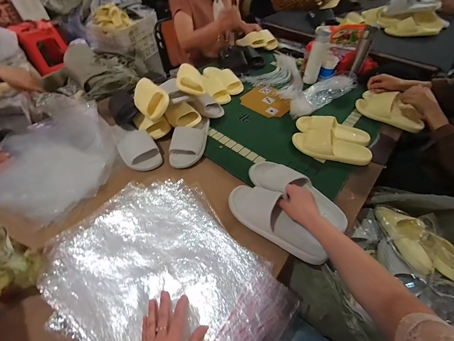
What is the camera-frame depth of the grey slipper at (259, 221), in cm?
54.9
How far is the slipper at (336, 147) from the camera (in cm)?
72.2
